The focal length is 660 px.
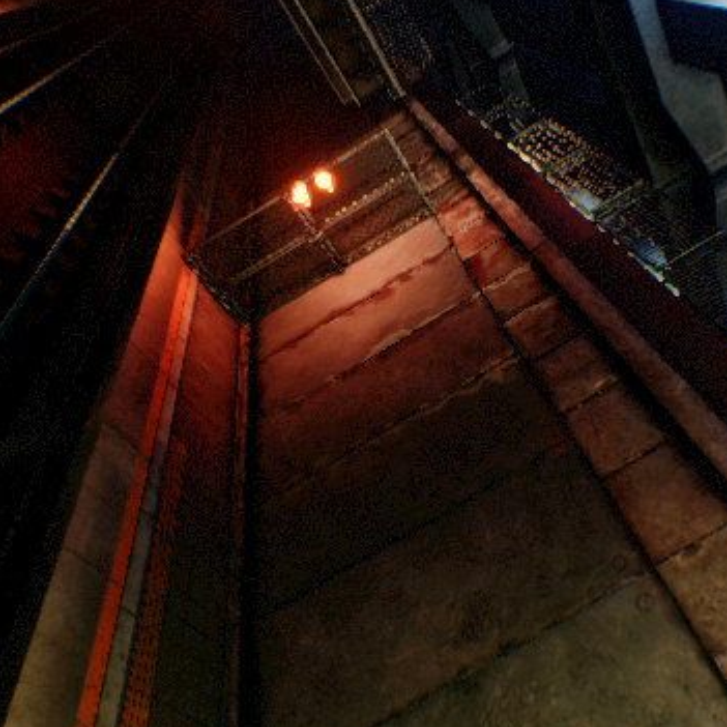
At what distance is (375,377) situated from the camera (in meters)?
11.2

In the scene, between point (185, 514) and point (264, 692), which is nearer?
point (264, 692)

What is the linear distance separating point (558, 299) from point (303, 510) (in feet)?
16.0

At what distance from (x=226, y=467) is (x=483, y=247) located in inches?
232

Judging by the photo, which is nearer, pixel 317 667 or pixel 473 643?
pixel 473 643

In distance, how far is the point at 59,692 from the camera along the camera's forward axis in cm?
622

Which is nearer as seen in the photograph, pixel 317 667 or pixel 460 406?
pixel 317 667

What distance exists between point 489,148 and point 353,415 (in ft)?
28.2

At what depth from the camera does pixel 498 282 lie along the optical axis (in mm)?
11077

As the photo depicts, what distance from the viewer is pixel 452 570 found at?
7.60 m

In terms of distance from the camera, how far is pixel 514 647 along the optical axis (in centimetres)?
657

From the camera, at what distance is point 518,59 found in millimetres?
44804

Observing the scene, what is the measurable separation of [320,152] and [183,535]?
656 inches

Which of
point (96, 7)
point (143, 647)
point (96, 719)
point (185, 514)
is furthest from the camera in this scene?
point (96, 7)

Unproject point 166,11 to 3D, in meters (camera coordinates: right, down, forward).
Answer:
(-9.39, -17.26, 33.11)

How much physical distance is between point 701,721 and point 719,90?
2074 centimetres

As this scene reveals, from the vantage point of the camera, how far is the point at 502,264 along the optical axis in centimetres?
1142

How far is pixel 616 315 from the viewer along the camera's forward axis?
8626 mm

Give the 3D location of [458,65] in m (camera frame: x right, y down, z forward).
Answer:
(8.64, -26.70, 57.08)

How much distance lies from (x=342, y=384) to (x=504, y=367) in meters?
3.16

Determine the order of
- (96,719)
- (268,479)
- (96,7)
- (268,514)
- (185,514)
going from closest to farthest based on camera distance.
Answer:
(96,719)
(185,514)
(268,514)
(268,479)
(96,7)

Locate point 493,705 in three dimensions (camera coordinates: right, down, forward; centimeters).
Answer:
(125, 318, 628)

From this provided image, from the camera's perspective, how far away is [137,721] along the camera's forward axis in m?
6.74
